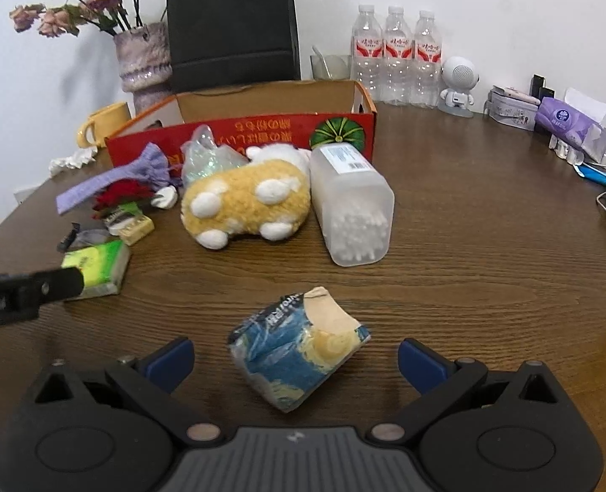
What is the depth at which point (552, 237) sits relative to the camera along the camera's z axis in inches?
9.77

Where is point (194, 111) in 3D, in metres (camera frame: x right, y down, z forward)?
(-0.199, -0.253, 0.521)

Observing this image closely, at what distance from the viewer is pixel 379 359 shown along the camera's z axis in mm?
168

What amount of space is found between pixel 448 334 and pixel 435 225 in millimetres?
119

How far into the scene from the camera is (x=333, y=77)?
580 mm

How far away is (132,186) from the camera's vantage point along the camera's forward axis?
271mm

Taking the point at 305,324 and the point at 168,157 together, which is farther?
the point at 168,157

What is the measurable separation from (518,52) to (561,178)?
0.399 metres

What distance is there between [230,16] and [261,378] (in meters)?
0.618

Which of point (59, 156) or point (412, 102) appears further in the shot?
point (59, 156)

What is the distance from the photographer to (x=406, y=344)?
0.122 meters

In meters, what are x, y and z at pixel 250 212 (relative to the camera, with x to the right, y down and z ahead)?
(-0.039, -0.025, 0.230)

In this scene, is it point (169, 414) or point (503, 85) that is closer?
point (169, 414)

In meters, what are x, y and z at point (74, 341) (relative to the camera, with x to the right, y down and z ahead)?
(-0.170, 0.069, 0.180)

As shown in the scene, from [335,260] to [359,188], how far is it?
57 mm

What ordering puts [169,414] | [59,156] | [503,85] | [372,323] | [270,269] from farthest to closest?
[59,156] > [503,85] > [270,269] > [372,323] > [169,414]

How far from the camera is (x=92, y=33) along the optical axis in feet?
1.838

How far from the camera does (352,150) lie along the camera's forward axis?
237 mm

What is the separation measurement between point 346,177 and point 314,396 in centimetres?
13.3

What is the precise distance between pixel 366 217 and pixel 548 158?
0.473 m

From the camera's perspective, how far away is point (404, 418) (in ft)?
0.193

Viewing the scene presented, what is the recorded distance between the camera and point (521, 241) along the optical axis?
24.3 centimetres

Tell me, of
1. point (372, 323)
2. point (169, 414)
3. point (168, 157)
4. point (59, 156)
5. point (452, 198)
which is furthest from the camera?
point (59, 156)
